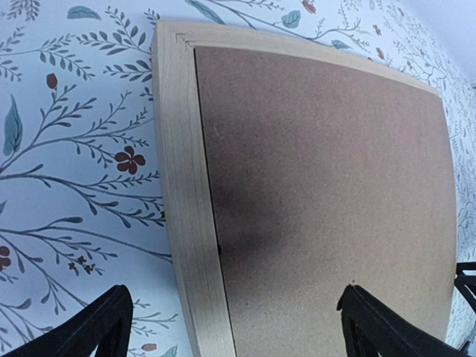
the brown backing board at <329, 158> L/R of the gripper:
Right
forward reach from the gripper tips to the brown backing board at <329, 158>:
8 centimetres
